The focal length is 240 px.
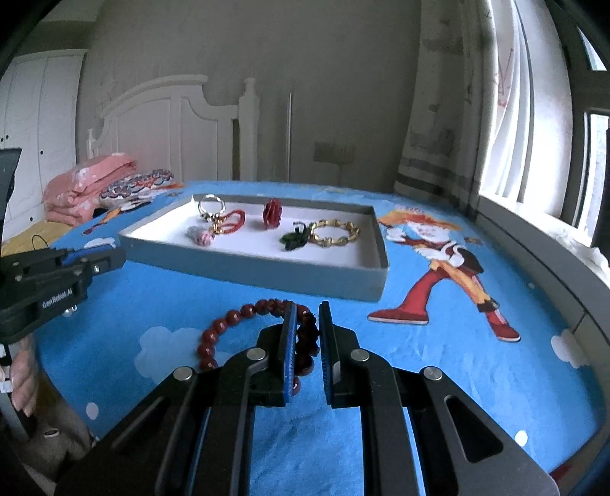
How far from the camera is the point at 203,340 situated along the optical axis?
0.140 meters

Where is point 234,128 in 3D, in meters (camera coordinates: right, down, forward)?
(-0.334, -0.584, 0.952)

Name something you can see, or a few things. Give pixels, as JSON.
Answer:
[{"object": "dark red bead bracelet", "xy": [232, 320]}, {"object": "window ledge", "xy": [541, 244]}]

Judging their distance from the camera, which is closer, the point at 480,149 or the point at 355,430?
the point at 355,430

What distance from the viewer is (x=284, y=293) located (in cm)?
19.6

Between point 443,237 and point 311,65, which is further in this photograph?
point 311,65

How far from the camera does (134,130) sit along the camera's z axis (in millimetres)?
1001

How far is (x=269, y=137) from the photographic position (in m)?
0.963

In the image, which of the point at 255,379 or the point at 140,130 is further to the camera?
the point at 140,130

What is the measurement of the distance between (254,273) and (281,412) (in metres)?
0.116

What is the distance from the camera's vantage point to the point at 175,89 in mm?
877

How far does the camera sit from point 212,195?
352 millimetres

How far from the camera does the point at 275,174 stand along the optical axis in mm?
1032

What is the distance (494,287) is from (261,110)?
1067 millimetres

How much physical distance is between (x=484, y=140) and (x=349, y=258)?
1.368ft

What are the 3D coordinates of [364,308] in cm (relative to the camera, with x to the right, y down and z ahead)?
(4.7, 4.5, 18.3)

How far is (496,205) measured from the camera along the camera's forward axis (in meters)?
0.334

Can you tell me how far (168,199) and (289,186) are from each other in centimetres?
28.8
